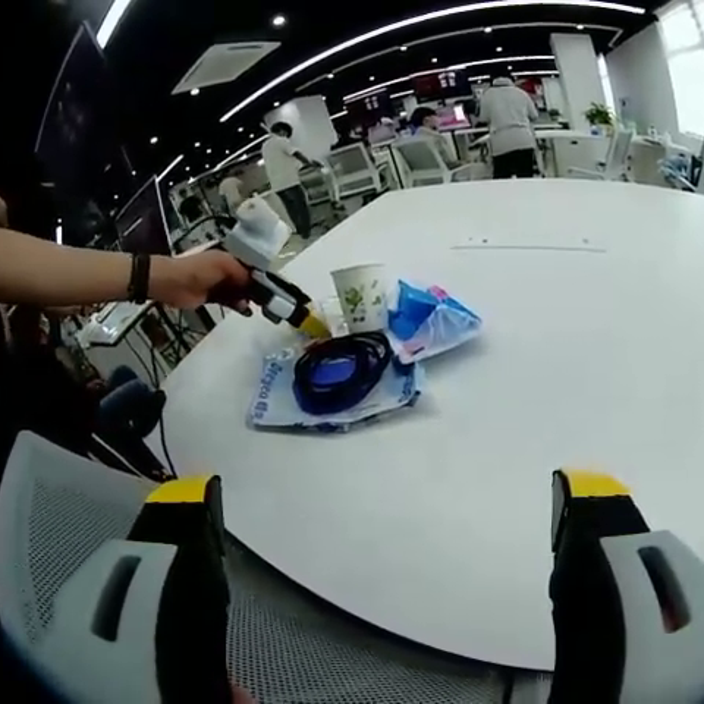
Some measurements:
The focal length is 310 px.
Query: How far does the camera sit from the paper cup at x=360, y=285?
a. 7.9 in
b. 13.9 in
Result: b
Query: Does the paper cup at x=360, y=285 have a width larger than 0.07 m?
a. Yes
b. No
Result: b
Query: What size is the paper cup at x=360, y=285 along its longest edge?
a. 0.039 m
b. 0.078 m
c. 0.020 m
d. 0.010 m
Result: b
